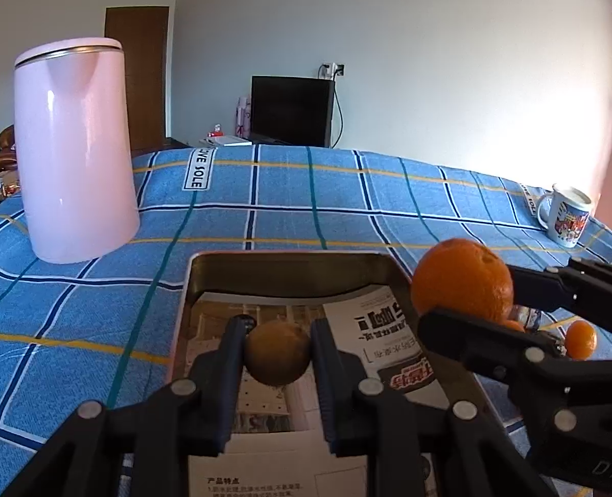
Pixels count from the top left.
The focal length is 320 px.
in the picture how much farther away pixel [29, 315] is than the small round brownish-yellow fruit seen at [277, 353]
~0.069 m.
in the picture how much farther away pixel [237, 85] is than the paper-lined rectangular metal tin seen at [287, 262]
~2.200 m.
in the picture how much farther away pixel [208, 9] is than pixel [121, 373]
~2.297 m.
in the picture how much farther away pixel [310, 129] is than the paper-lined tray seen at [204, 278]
~1.473 m.
